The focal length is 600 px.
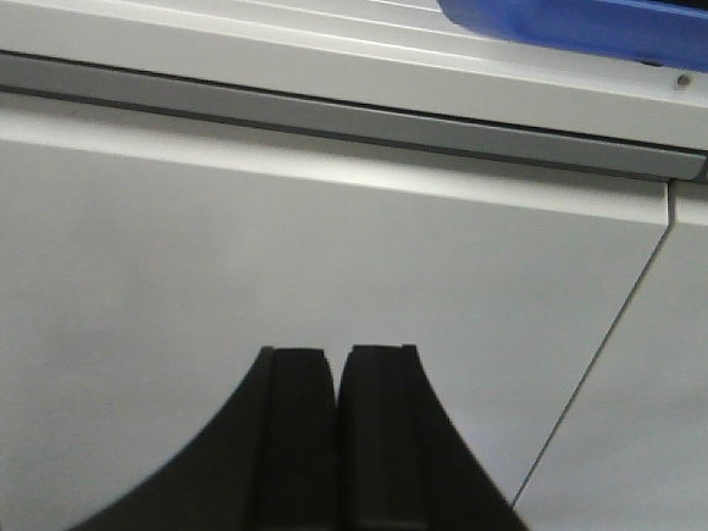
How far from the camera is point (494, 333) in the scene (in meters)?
0.41

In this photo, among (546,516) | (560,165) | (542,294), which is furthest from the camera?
(546,516)

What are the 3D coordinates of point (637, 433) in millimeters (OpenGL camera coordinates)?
(219, -130, -483)

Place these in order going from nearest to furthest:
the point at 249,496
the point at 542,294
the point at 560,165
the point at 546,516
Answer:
the point at 249,496, the point at 560,165, the point at 542,294, the point at 546,516

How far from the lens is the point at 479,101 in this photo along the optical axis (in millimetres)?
297

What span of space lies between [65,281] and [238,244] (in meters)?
0.11

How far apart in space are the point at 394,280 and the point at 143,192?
15.3cm

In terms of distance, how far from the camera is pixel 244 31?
0.889ft

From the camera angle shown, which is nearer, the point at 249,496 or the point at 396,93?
the point at 249,496

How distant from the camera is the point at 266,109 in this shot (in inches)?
11.46

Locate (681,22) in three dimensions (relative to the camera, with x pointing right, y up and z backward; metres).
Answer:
(0.164, 0.122, -0.302)

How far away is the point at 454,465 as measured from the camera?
8.1 cm

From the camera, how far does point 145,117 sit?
0.996 feet

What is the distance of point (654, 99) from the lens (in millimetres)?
309

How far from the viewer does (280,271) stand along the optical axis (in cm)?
35.7

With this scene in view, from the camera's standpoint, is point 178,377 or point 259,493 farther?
point 178,377

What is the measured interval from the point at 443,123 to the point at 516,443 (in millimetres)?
291

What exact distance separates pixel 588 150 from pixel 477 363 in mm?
168

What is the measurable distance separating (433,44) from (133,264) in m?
0.21

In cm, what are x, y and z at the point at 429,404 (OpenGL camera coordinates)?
(1.1, -2.1, -9.4)

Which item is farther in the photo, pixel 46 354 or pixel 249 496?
pixel 46 354

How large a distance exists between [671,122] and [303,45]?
19.7 centimetres

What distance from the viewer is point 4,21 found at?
255 millimetres
